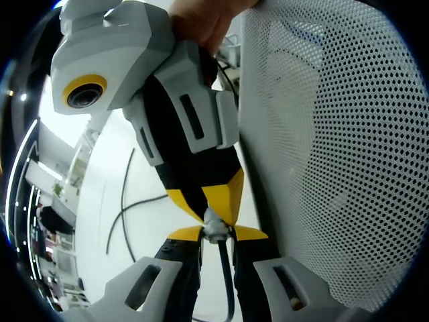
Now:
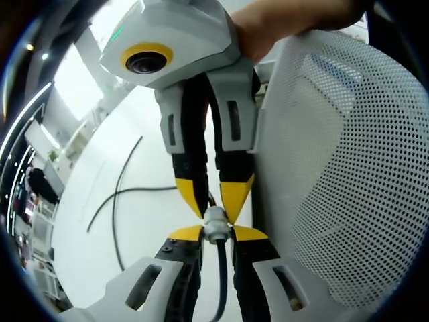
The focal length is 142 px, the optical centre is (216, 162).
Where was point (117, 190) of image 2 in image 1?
[123, 207]
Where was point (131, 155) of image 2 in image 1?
[128, 170]
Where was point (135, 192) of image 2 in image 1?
[139, 205]
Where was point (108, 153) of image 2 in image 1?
[107, 172]
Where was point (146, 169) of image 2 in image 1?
[145, 180]
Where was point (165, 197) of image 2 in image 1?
[168, 204]
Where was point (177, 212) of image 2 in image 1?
[182, 217]
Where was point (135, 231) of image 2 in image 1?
[148, 244]
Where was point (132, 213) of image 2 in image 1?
[141, 227]
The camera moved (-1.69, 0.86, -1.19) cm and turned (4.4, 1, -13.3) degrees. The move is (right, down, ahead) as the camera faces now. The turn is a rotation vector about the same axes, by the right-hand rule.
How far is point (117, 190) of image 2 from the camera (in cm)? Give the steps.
Match in image 1: (123, 207)
Lens distortion: too large to triangulate
Depth by eye ≈ 33.2 cm
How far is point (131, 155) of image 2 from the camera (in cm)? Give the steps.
Match in image 1: (128, 170)
Lens distortion: too large to triangulate
Depth by eye ≈ 40.8 cm
